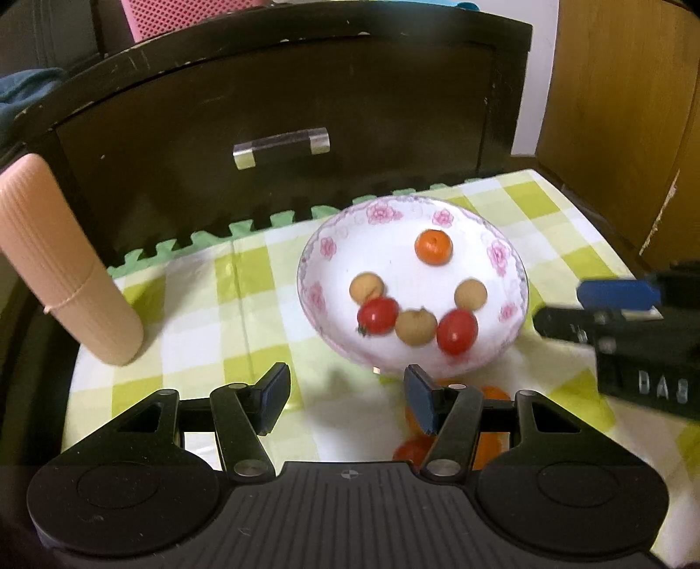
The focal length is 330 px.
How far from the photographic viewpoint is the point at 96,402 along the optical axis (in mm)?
214

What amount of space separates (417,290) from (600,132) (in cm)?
73.8

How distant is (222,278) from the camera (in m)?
0.296

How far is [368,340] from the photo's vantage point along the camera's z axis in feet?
0.782

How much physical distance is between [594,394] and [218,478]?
27.5 cm

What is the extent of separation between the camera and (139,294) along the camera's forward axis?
11.33 inches

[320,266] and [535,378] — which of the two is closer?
[535,378]

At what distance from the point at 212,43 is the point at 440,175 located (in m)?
0.286

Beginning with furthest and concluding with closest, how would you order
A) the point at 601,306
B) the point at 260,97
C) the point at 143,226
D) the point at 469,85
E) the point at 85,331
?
the point at 143,226, the point at 469,85, the point at 260,97, the point at 85,331, the point at 601,306

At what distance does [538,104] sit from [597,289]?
2.862 feet

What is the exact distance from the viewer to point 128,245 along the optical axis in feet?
1.052

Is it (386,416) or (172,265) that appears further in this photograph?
(172,265)

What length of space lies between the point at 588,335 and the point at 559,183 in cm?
88.1

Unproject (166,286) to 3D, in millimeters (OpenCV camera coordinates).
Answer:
(-185, -11, 294)

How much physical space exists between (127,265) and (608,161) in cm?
96.1

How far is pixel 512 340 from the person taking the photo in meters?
0.207

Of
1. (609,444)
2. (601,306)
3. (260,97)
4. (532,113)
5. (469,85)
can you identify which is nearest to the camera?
(609,444)

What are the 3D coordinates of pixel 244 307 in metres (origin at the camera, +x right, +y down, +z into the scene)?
(-0.092, 0.009, 0.277)

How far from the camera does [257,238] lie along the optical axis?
0.326m

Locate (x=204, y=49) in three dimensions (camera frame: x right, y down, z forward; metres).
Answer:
(-0.123, -0.208, 0.197)

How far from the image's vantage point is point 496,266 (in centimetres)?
26.7

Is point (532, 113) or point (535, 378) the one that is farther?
point (532, 113)

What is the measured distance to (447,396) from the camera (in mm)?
106
